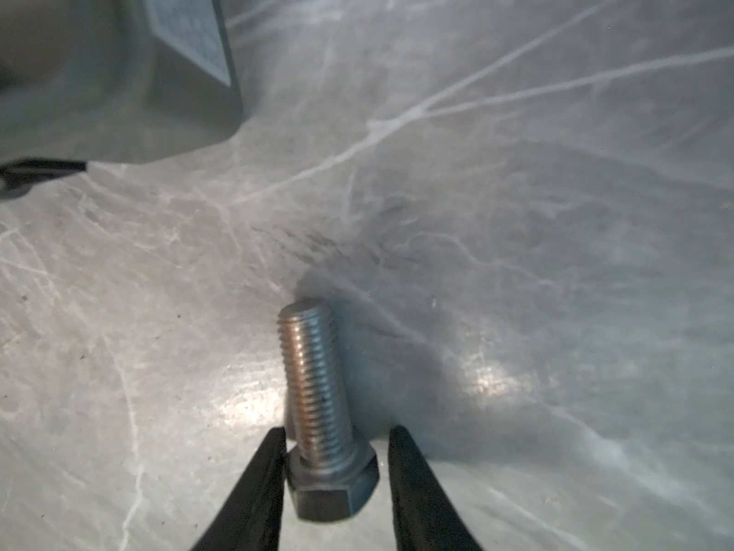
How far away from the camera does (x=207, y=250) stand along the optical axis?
3.41 inches

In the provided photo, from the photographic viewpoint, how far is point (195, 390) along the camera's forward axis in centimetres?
9.8

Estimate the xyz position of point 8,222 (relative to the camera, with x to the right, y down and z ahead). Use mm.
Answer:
(-114, -16, 86)

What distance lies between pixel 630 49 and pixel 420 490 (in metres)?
0.102

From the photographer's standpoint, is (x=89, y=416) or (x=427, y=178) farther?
(x=89, y=416)

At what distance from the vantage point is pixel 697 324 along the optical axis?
0.286ft

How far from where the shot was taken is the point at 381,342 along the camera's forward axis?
0.300 feet

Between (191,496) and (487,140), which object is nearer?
(487,140)

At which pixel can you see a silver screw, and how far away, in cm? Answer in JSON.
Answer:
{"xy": [315, 396], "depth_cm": 8.0}

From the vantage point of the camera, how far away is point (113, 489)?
11.0 centimetres

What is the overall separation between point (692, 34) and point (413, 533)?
4.62 inches

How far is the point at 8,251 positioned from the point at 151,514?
3.98 inches

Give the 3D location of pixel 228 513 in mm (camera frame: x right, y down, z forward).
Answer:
(-29, 45, 62)

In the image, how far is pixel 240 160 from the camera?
8.0 cm

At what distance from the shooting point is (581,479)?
0.100 meters

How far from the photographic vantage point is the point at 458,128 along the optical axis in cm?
7.7

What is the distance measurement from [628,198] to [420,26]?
0.206ft
